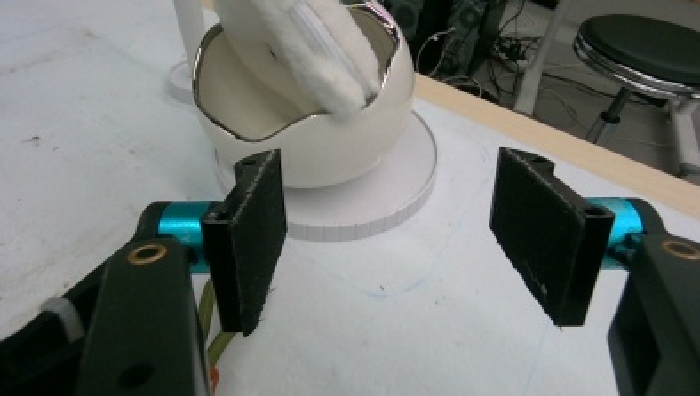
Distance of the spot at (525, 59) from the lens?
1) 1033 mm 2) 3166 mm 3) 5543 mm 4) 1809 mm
4) 1809 mm
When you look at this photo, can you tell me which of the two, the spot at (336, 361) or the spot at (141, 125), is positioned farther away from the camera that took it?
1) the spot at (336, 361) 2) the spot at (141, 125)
2) the spot at (141, 125)
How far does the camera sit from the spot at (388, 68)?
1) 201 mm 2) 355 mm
1) 201 mm
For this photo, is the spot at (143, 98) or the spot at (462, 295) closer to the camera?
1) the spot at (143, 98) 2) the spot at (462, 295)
2) the spot at (462, 295)
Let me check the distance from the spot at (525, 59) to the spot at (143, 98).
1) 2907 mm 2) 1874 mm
2) 1874 mm
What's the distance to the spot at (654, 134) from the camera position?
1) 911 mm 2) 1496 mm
2) 1496 mm
